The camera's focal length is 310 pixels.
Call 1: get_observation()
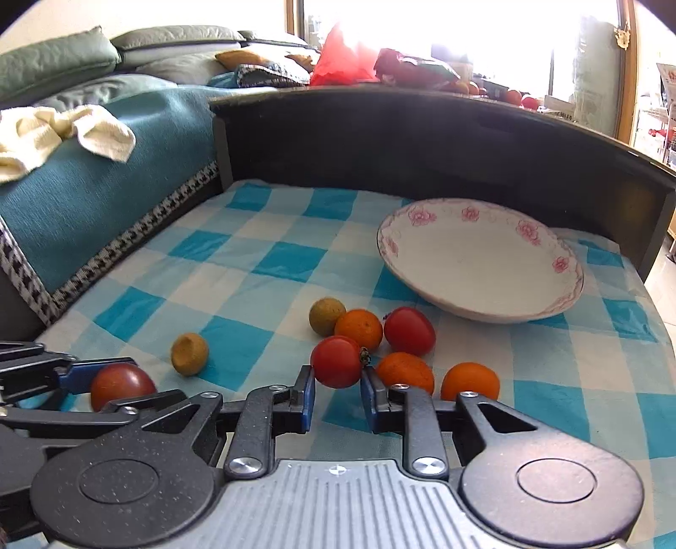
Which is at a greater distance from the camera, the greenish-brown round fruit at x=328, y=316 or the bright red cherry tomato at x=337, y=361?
The greenish-brown round fruit.
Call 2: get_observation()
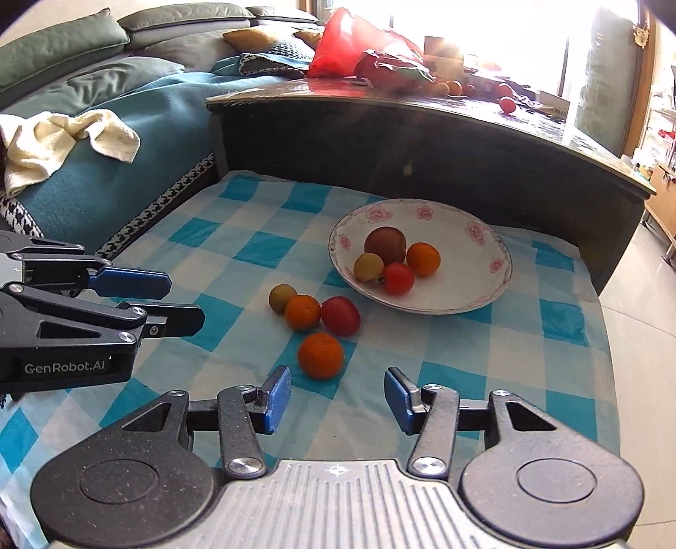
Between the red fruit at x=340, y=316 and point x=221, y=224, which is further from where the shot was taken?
Point x=221, y=224.
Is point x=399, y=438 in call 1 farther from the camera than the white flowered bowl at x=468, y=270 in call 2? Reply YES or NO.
NO.
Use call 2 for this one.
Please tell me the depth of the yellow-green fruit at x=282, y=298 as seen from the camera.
27.2 cm.
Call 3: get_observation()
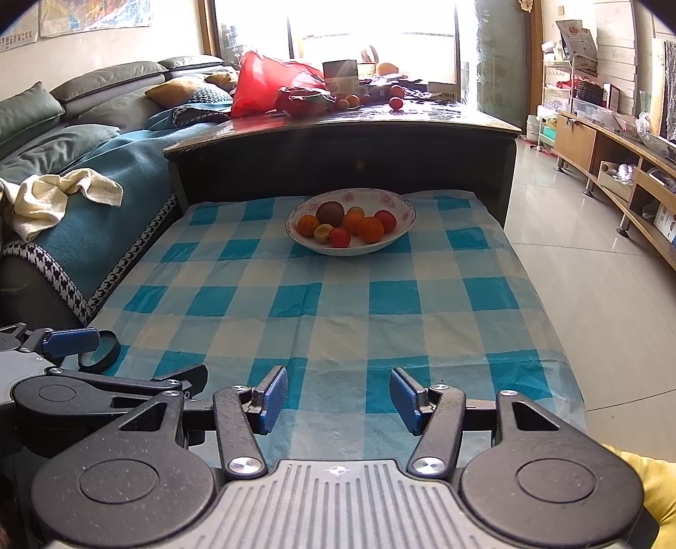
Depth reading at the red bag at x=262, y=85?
67.7 cm.
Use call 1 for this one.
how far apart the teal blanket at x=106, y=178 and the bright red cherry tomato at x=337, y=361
31.3 cm.
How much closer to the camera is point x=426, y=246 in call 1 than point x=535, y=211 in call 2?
5.0 cm.
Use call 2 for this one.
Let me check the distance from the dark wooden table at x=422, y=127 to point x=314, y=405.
31.4 cm.
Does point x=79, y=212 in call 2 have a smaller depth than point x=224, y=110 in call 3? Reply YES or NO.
YES.
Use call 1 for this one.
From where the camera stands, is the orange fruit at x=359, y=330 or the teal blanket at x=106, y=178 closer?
The orange fruit.
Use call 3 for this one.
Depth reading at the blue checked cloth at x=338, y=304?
34.1 cm.
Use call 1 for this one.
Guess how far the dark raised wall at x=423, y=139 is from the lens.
30.5 cm.
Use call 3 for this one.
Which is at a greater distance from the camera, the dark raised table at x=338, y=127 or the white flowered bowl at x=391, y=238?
The dark raised table.
